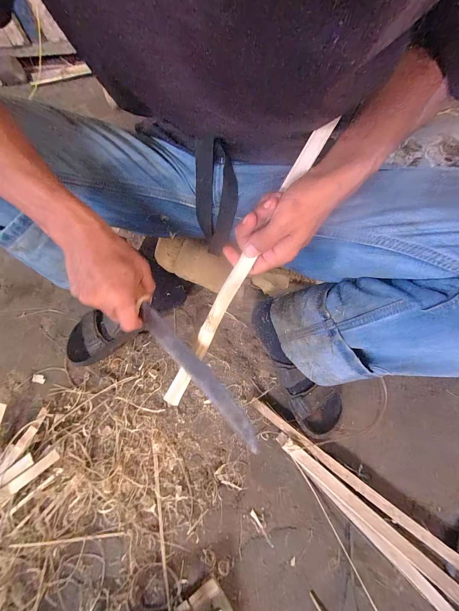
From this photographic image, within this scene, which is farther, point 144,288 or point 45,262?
point 45,262

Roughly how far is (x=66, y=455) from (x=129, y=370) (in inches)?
7.14

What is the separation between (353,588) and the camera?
1.267ft

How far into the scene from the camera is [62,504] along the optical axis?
0.441m

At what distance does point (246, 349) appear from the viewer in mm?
555

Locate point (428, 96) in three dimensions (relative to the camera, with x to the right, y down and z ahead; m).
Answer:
(0.198, -0.208, 0.247)

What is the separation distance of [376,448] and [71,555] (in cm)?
56.3

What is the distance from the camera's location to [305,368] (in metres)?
0.403

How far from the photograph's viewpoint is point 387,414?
0.486 meters

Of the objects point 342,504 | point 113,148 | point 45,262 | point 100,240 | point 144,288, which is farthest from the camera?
point 342,504

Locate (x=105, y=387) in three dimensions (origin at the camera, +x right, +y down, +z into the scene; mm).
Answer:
(-257, 169, 516)

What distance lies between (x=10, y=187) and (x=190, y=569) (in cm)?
58.4

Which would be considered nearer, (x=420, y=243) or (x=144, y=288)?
(x=420, y=243)

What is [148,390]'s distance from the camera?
0.515m

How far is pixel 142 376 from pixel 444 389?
2.049 feet

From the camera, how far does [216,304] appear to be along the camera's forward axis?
278 mm

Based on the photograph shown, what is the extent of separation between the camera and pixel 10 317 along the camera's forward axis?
1.954ft

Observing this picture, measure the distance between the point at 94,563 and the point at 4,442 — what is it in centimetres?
27.7

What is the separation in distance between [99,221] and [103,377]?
1.228ft

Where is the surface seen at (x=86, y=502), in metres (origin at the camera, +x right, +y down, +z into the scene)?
(-0.255, 0.351, 0.443)

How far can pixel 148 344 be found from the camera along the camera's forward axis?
0.557 m

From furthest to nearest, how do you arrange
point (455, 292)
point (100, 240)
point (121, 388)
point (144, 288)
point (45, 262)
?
point (121, 388) → point (45, 262) → point (144, 288) → point (100, 240) → point (455, 292)

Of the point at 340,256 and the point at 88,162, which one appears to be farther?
the point at 88,162
